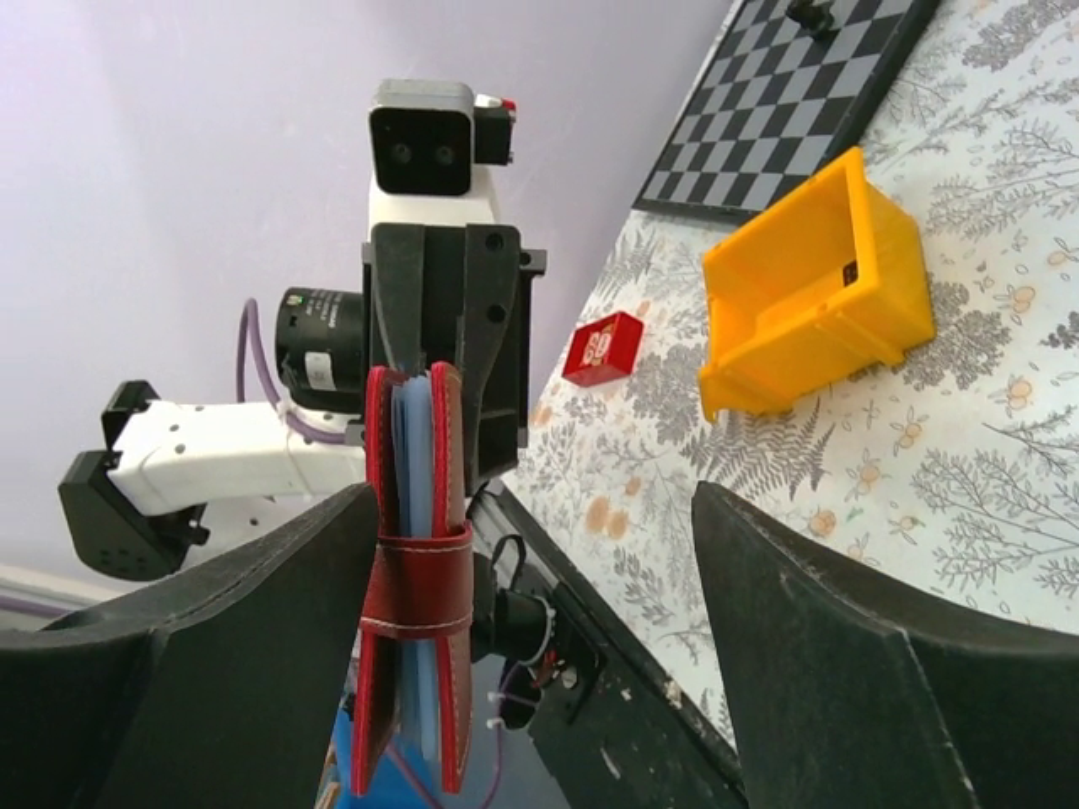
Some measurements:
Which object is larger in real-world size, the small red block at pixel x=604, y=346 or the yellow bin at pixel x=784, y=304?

The yellow bin.

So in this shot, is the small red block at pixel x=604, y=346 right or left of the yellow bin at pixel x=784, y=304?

Left.

